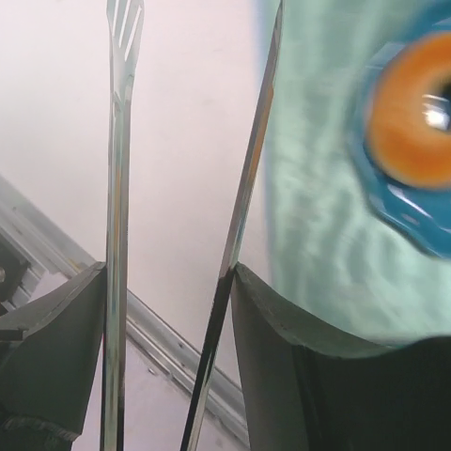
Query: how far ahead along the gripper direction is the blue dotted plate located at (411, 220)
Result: Around 9.3 cm forward.
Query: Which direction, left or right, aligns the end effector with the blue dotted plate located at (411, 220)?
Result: Right.
